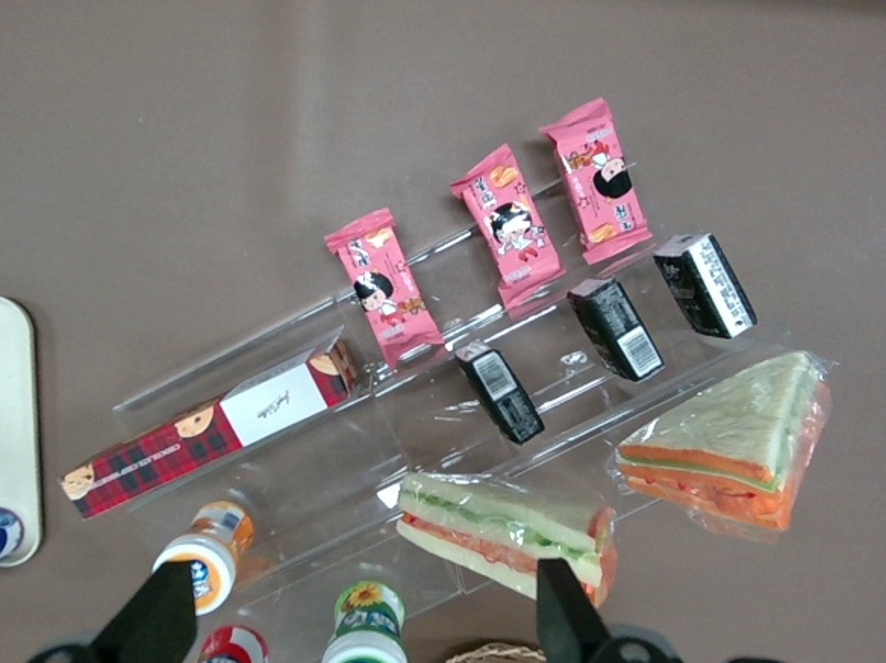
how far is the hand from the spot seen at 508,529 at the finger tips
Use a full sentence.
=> The spot seen at 508,529 is located 0.212 m from the end effector's fingertips.
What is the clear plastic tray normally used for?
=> It is normally used for holding and displaying items.
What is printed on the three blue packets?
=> The three packets are pink, not blue, and each has a black-haired cartoon character printed on it.
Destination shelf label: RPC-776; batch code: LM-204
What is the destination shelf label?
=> The destination shelf label is RPC-776.
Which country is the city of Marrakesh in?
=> Morocco
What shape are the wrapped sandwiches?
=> They are triangular wedges.
